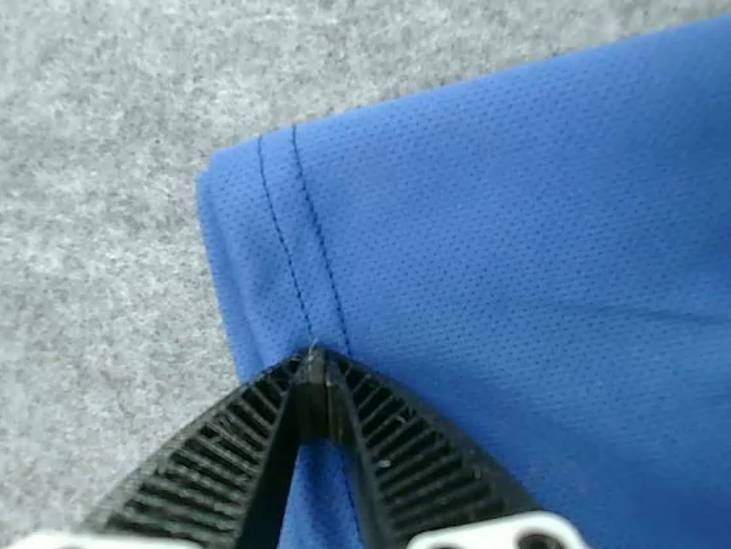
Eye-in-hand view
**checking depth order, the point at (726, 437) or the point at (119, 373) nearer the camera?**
point at (726, 437)

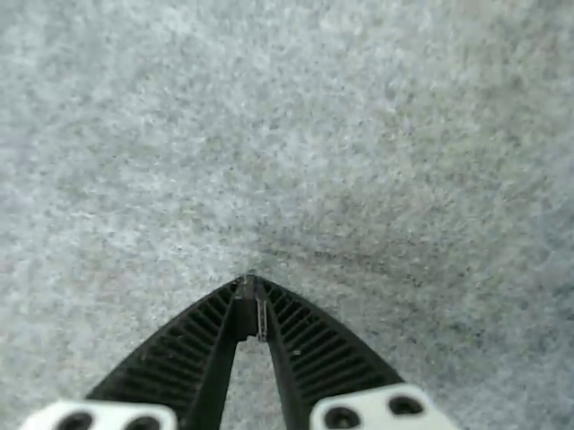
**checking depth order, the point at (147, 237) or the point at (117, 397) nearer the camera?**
point at (117, 397)

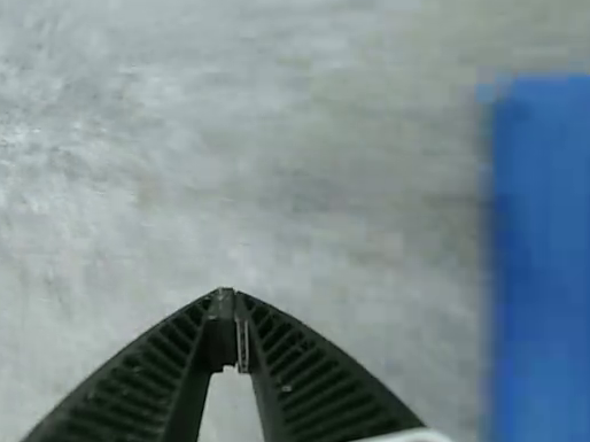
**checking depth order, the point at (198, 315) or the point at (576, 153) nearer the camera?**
point at (198, 315)

